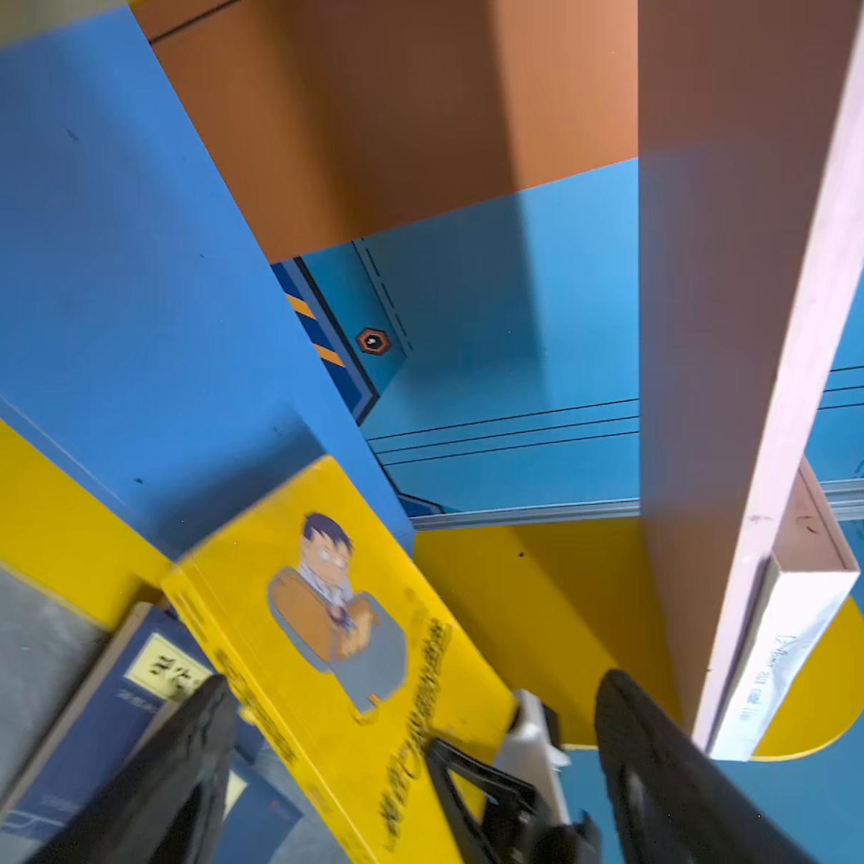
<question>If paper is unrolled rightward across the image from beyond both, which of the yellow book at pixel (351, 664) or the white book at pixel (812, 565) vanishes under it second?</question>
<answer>the white book</answer>
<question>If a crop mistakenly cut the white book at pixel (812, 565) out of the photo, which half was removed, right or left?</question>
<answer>right</answer>
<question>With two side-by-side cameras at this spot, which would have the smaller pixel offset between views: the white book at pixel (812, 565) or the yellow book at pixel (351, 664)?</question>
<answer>the yellow book</answer>
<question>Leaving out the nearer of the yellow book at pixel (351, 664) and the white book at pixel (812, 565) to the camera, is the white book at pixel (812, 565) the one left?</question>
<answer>no</answer>
